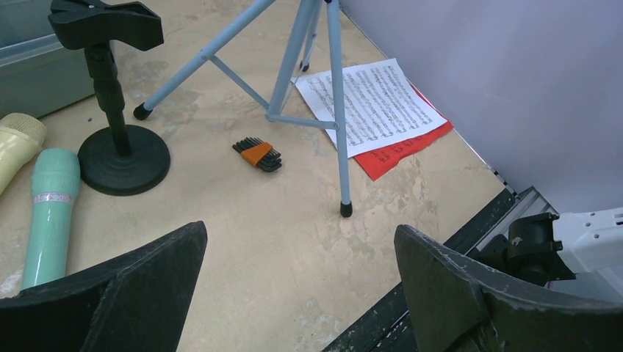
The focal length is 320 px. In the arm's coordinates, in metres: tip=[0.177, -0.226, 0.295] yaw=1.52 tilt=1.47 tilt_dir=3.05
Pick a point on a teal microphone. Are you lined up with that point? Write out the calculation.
Teal microphone: pixel (55, 180)
Where the gripper would land if it went straight down: (230, 332)
Error right in the picture: about -0.221 m
Error up in the picture: about 0.137 m
Picture right, in the arm's axes = (cos(yaw), sin(yaw)) = (cos(1.52), sin(1.52)) = (0.051, 0.999)
Picture up, in the arm's axes = (-sin(yaw), cos(yaw)) = (-0.999, 0.051)
Move = error right * picture right + error up * picture up = -0.221 * (0.051, 0.999) + 0.137 * (-0.999, 0.051) = (-0.148, -0.214) m
Target = tip + move = (0.177, -0.226) + (-0.148, -0.214) = (0.029, -0.440) m
Length of the move = sqrt((-0.148)^2 + (-0.214)^2) = 0.260 m
Lined up (within 0.02 m)? 0.260 >= 0.02, so no
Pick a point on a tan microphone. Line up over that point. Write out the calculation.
Tan microphone: pixel (22, 128)
Where the gripper would land if it went straight down: (230, 332)
Error right in the picture: about -0.276 m
Error up in the picture: about 0.193 m
Picture right, in the arm's axes = (cos(yaw), sin(yaw)) = (cos(1.52), sin(1.52)) = (0.051, 0.999)
Picture up, in the arm's axes = (-sin(yaw), cos(yaw)) = (-0.999, 0.051)
Move = error right * picture right + error up * picture up = -0.276 * (0.051, 0.999) + 0.193 * (-0.999, 0.051) = (-0.207, -0.266) m
Target = tip + move = (0.177, -0.226) + (-0.207, -0.266) = (-0.030, -0.492) m
Length of the move = sqrt((-0.207)^2 + (-0.266)^2) = 0.337 m
Lined up before the move (within 0.02 m)? 0.337 >= 0.02, so no
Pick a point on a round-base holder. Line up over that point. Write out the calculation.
Round-base holder: pixel (117, 175)
Where the gripper would land if it went straight down: (230, 332)
Error right in the picture: about -0.171 m
Error up in the picture: about 0.170 m
Picture right, in the arm's axes = (cos(yaw), sin(yaw)) = (cos(1.52), sin(1.52)) = (0.051, 0.999)
Picture up, in the arm's axes = (-sin(yaw), cos(yaw)) = (-0.999, 0.051)
Move = error right * picture right + error up * picture up = -0.171 * (0.051, 0.999) + 0.170 * (-0.999, 0.051) = (-0.179, -0.162) m
Target = tip + move = (0.177, -0.226) + (-0.179, -0.162) = (-0.002, -0.388) m
Length of the move = sqrt((-0.179)^2 + (-0.162)^2) = 0.241 m
Lined up before the move (within 0.02 m)? 0.241 >= 0.02, so no
